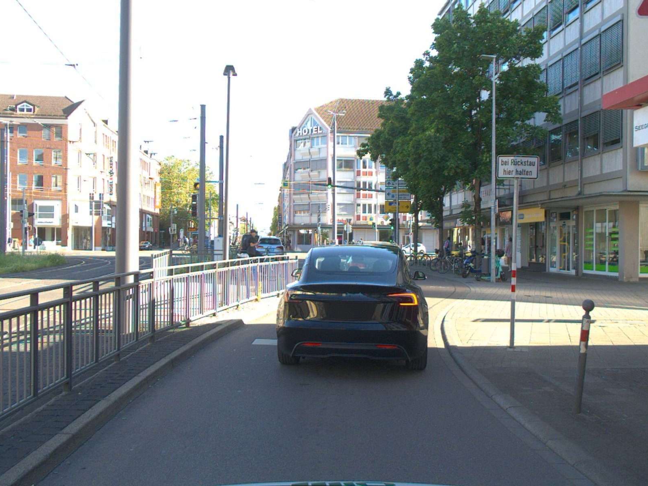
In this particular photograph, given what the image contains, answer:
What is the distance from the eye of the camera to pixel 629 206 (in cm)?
2580

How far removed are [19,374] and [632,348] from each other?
8.00 metres

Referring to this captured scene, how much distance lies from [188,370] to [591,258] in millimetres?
25756

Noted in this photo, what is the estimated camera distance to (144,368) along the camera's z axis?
6.96 meters

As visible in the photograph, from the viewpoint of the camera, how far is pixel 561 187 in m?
31.8

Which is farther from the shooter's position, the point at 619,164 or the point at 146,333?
the point at 619,164

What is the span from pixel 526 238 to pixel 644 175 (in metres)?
11.1

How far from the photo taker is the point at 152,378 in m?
6.75

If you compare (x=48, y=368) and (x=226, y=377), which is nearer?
(x=48, y=368)

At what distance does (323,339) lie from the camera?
727cm

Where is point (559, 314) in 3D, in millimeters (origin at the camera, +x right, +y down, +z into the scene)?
(5074, 1456, 14192)

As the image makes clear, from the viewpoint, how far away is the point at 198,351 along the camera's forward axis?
876 centimetres

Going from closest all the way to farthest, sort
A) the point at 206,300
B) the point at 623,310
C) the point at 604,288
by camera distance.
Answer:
the point at 206,300, the point at 623,310, the point at 604,288

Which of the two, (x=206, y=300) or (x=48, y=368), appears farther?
(x=206, y=300)

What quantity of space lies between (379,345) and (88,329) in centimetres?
299

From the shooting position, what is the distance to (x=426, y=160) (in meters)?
28.3

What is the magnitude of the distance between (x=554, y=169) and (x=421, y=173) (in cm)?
770

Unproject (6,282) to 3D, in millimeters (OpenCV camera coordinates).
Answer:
(-10074, 1184, 20504)

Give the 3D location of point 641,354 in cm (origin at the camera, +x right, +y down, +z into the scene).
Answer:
(423, 141, 883)

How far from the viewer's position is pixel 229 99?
1279 centimetres

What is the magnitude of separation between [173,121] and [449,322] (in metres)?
16.7

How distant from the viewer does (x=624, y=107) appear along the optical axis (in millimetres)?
9630

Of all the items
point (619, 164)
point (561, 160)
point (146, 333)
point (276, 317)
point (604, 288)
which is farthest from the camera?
point (561, 160)
